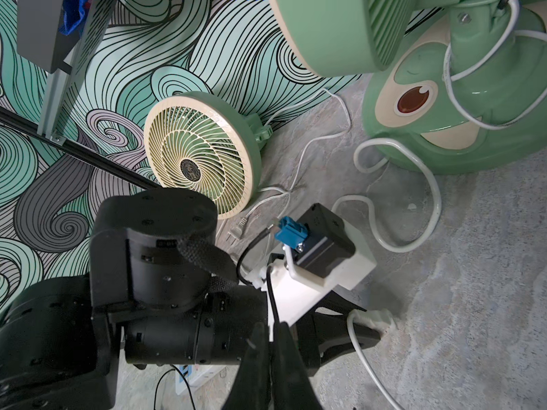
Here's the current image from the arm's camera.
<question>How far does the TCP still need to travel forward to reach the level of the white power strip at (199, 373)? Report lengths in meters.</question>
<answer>0.145 m.</answer>
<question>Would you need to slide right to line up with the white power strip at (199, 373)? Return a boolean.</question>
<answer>False</answer>
